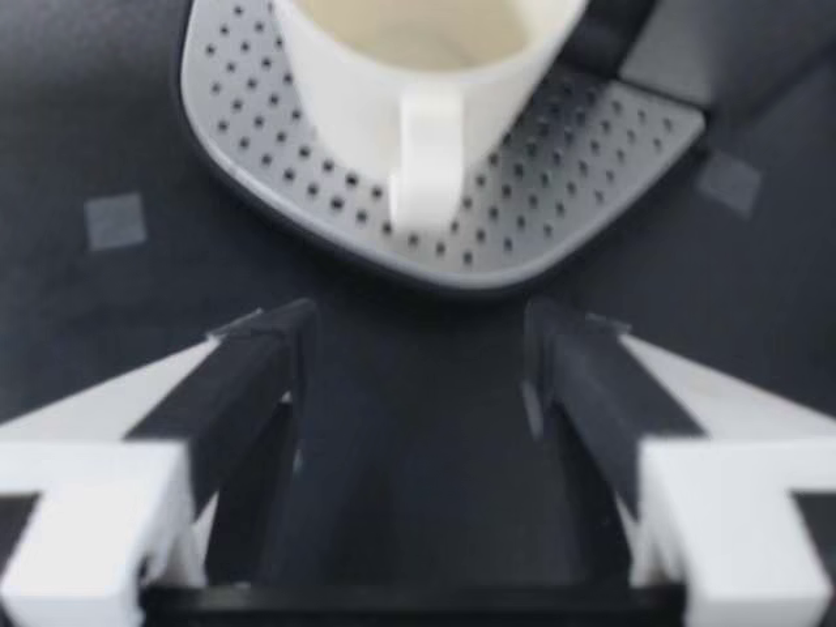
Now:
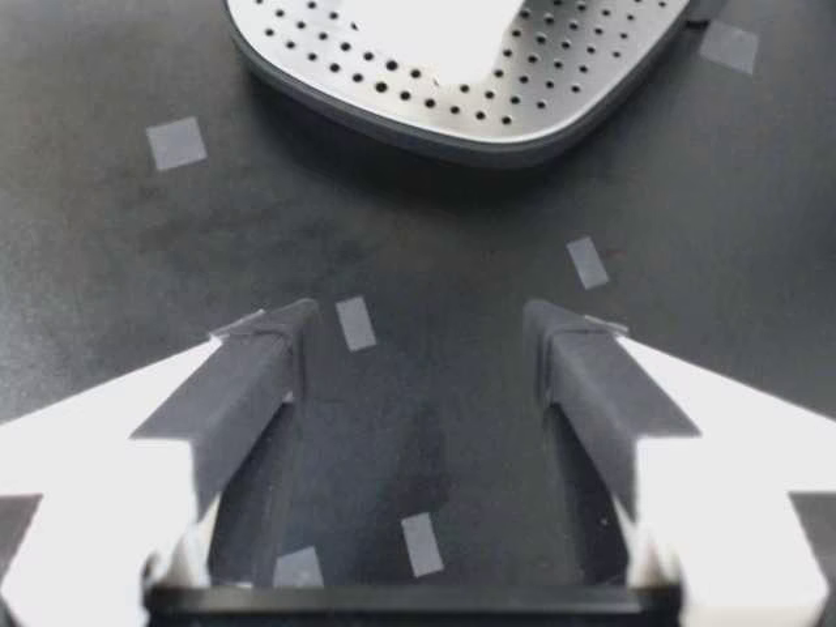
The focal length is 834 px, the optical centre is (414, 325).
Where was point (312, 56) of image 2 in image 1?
[267, 159]
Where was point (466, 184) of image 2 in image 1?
[423, 305]
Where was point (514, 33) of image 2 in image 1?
[491, 159]
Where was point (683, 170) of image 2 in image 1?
[657, 316]
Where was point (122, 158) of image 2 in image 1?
[55, 232]
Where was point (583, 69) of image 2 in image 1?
[559, 209]
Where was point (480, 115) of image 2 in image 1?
[440, 249]
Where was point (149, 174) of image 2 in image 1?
[82, 251]
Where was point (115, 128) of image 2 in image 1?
[52, 197]
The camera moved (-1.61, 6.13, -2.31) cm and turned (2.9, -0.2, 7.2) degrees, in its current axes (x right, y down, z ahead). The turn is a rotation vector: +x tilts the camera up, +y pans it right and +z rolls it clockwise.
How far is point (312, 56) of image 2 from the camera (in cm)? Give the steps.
In image 1: (267, 159)
Lens distortion: small
Corrected for the turn = (267, 159) rotated by (-2.9, 0.2, -7.2) degrees = (254, 222)
Disparity in y = 222 - 56 = 166 px
Pixels from centre = 222 - 325 = -103 px
Depth = (focal length * move down - pixels from centre * move ahead) / disparity = (834 * 6.13 - (-103) * (-2.31)) / 166 = (5112.42 - 237.93) / 166 = 4874.49 / 166 = 29.4 cm
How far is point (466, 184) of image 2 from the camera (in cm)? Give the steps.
In image 1: (423, 305)
Lens distortion: small
Corrected for the turn = (423, 305) rotated by (-2.9, 0.2, -7.2) degrees = (426, 346)
Disparity in y = 346 - 184 = 162 px
Pixels from centre = 346 - 325 = 21 px
Depth = (focal length * move down - pixels from centre * move ahead) / disparity = (834 * 6.13 - 21 * (-2.31)) / 162 = (5112.42 - (-48.51)) / 162 = 5160.93 / 162 = 31.9 cm
